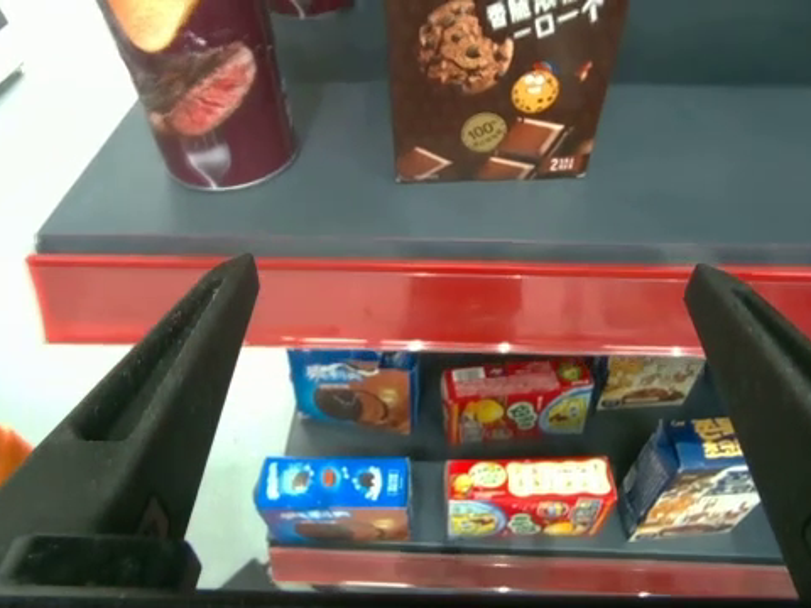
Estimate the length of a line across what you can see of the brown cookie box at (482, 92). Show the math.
Physical size ~ 8.6 cm
Edges: (391, 92), (605, 92)
Size in the image = 605 - 391 = 214 px
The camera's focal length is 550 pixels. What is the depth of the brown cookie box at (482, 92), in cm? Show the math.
Distance from the camera = focal length * physical size / size in the image = 550 * 8.6 / 214 = 22.1 cm
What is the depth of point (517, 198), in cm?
24.4
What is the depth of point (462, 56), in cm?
20.9
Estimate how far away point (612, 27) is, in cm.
20.3
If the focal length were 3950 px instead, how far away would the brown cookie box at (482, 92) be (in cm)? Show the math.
Distance from the camera = focal length * physical size / size in the image = 3950 * 8.6 / 214 = 158.7 cm
